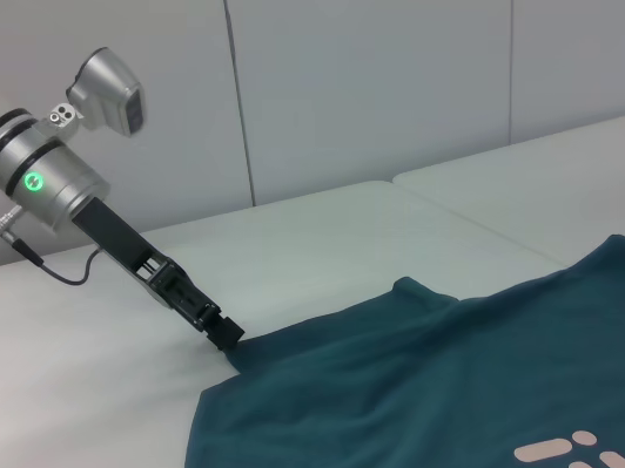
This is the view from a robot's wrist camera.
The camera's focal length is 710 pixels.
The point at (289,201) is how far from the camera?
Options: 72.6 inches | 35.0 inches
35.0 inches

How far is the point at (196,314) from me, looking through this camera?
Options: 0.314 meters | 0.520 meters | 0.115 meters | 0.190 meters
0.520 meters

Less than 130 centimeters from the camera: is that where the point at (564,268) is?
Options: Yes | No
Yes

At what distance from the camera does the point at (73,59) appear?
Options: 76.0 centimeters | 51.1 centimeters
76.0 centimeters

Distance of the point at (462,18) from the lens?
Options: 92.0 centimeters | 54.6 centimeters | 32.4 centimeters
92.0 centimeters

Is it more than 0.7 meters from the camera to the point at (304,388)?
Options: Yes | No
No

